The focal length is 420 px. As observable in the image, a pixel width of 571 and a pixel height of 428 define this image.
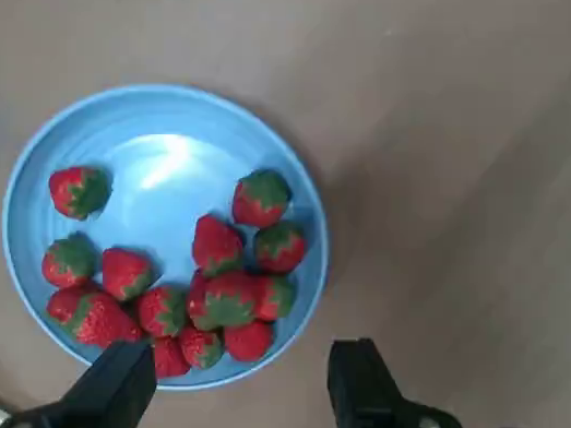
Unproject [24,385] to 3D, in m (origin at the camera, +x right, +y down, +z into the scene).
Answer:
(-0.198, 0.131, 0.311)

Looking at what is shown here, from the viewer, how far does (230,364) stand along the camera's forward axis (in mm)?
282

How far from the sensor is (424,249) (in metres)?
0.285

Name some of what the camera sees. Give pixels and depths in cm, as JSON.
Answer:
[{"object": "dark red strawberries", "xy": [215, 300], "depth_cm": 23.5}, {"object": "blue plate", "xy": [155, 131], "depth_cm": 25.5}]

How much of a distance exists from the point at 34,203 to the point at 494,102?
0.952ft

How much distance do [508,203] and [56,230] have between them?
11.61 inches

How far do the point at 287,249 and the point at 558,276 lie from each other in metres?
0.191

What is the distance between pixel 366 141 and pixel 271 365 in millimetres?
173

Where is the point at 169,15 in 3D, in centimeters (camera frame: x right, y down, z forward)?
(-6.7, -11.5, 24.2)

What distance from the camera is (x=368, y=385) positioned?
0.108m

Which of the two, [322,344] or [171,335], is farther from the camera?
[322,344]

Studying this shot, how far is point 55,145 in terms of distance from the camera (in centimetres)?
24.5

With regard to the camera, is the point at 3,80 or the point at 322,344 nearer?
the point at 3,80

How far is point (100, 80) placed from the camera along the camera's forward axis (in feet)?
0.824

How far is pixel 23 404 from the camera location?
1.035 ft

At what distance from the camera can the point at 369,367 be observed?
4.60 inches

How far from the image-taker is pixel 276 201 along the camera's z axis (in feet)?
0.792

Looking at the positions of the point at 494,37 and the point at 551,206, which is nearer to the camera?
the point at 494,37
